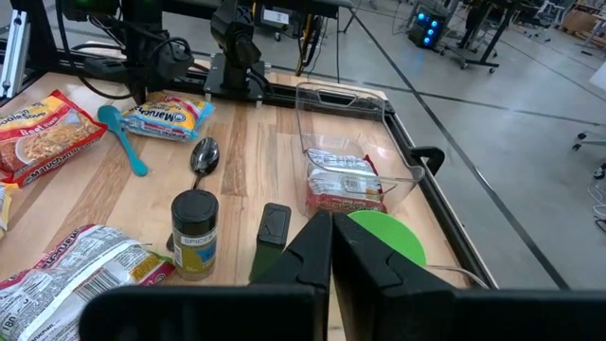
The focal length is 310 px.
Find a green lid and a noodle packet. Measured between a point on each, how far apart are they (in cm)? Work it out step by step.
Green lid: pixel (380, 223), depth ≈ 43.8 cm
Noodle packet: pixel (169, 117), depth ≈ 49.5 cm
Difference in the image plane ≈ 36.3 cm
Depth difference = 49.5 - 43.8 = 5.7 cm
Straight-line distance = √(difference in the image plane² + depth difference²) = √(36.3² + 5.7²) = 36.7 cm
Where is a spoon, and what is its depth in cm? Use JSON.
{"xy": [108, 114], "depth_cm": 53.8}
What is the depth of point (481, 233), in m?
1.885
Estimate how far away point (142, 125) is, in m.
0.485
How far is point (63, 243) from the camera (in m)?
0.323
